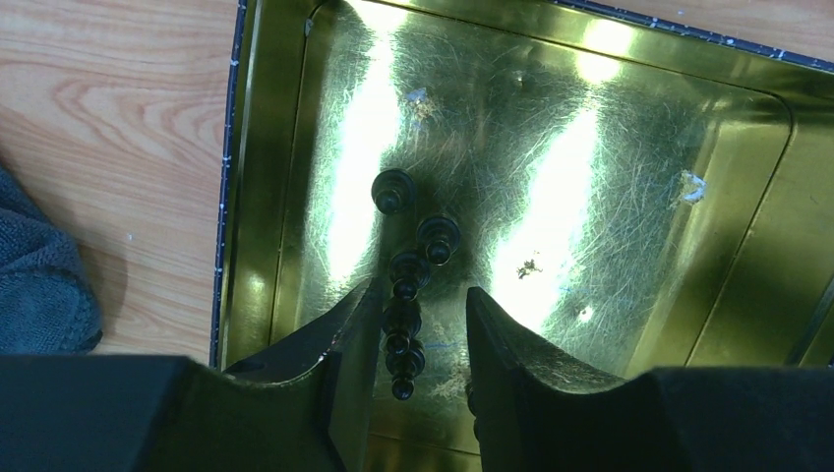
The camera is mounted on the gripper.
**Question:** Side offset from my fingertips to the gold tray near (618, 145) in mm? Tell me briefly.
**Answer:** Roughly 67 millimetres to the right.

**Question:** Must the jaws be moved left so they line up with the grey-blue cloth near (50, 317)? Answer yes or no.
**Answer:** yes

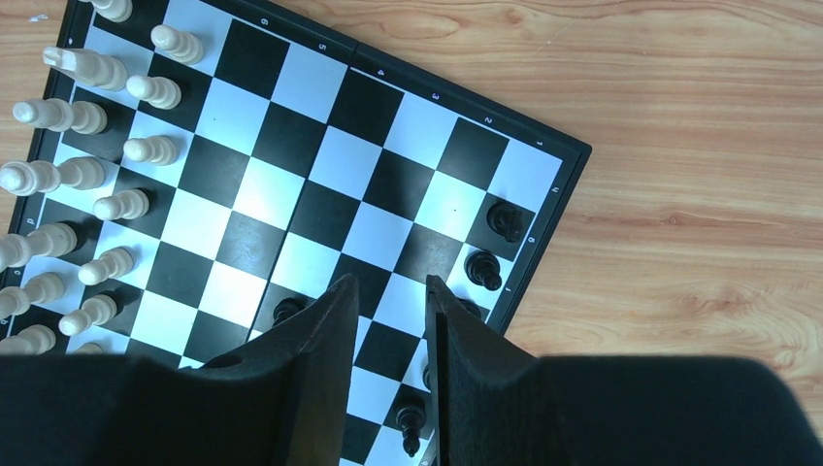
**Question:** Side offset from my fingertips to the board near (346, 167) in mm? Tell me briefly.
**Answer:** Roughly 28 millimetres to the left.

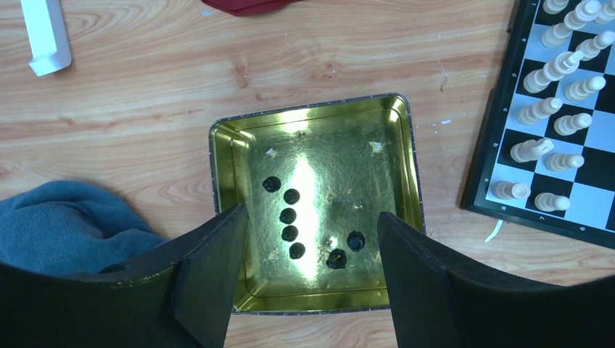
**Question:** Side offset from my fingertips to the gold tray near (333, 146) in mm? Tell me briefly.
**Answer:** Roughly 18 millimetres to the right.

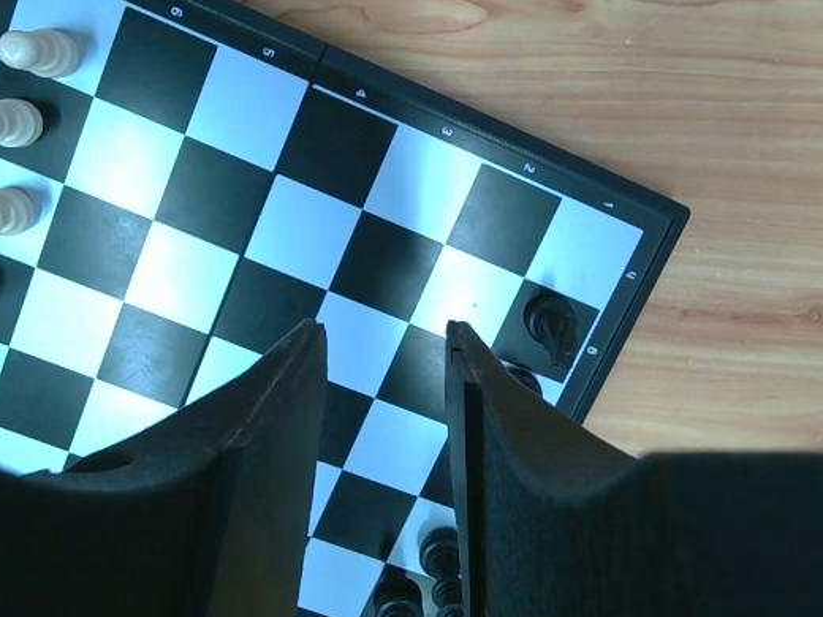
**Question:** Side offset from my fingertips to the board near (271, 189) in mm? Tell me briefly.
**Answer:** Roughly 42 millimetres to the left.

